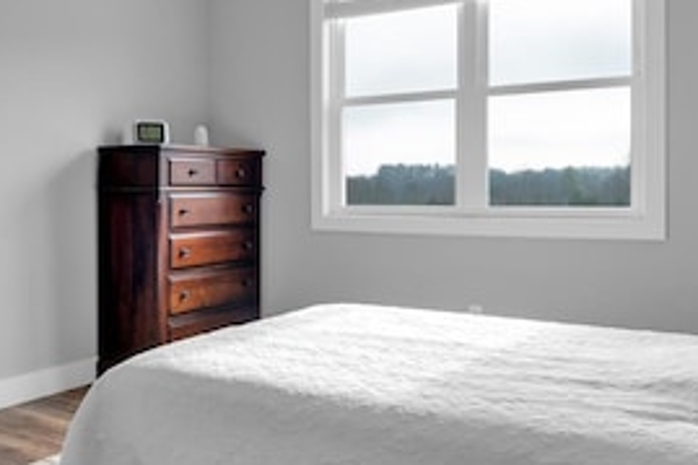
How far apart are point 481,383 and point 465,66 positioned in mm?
2604

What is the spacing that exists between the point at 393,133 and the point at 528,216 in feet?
2.97

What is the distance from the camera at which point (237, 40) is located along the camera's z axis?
4898 millimetres

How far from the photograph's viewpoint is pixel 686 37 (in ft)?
12.5

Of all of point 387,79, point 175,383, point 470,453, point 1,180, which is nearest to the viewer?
point 470,453

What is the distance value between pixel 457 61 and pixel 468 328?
2.00 meters

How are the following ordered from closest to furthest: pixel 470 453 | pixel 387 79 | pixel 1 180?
pixel 470 453 → pixel 1 180 → pixel 387 79

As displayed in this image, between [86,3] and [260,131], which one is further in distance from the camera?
[260,131]

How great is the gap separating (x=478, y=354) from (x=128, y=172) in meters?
2.34

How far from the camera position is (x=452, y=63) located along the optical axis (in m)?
4.41

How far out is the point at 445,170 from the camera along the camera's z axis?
14.6 feet

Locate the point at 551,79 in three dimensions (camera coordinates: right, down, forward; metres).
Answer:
(0.98, -0.78, 4.17)

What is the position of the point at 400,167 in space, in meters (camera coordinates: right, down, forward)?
(0.27, -0.38, 4.58)

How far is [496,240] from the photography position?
422 cm

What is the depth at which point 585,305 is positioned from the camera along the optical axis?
13.3ft

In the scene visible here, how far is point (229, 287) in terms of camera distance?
15.0 ft

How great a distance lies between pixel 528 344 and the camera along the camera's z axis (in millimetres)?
2585

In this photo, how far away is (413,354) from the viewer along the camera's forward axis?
2.39 meters

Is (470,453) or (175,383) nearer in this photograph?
(470,453)

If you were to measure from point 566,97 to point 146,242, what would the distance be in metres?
2.24

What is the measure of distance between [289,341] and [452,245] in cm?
198

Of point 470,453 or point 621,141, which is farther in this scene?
point 621,141

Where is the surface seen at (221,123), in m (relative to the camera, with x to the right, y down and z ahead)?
(-0.83, -0.70, 4.98)
